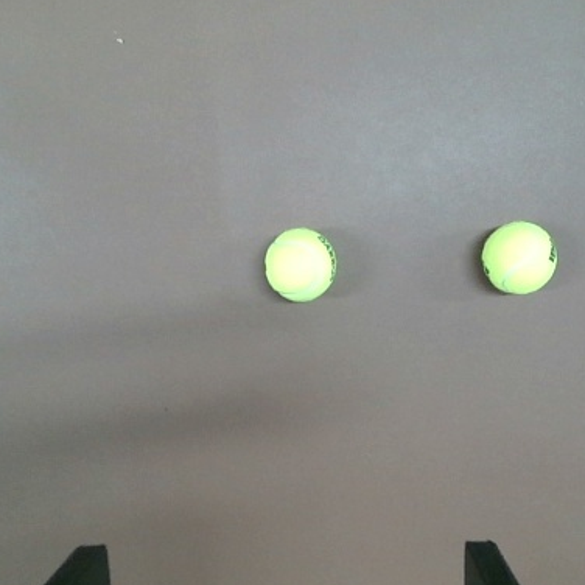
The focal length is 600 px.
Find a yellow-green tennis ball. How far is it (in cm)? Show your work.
Position in the image: (518, 252)
Edges: (483, 257), (556, 257)
Span in the image = 556 − 483 = 73 px
True span ≈ 6.5 cm
Distance = focal length × true span ÷ span in the image = 600 × 6.5 ÷ 73 = 53.4 cm
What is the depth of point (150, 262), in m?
0.60
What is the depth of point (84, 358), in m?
0.62
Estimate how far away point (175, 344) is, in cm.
61.8
